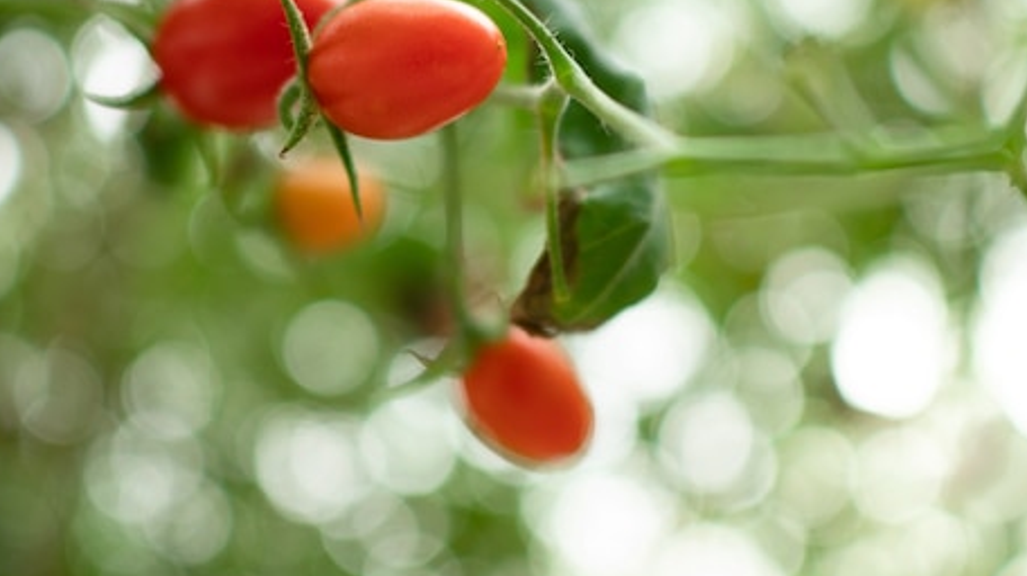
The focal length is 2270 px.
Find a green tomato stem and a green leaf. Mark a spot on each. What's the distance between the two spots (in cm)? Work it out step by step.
Green tomato stem: at (798, 158), depth ≈ 42.0 cm
Green leaf: at (600, 212), depth ≈ 39.9 cm
Offset in the image plane ≈ 3.8 cm
Depth offset = 42.0 − 39.9 = 2.1 cm
Distance = √(offset in the image plane² + depth offset²) = √(3.8² + 2.1²) = 4.3 cm
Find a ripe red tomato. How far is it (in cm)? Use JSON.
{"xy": [404, 64], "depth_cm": 37.2}
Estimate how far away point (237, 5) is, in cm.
43.3
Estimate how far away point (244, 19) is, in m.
0.431
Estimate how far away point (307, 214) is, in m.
0.552
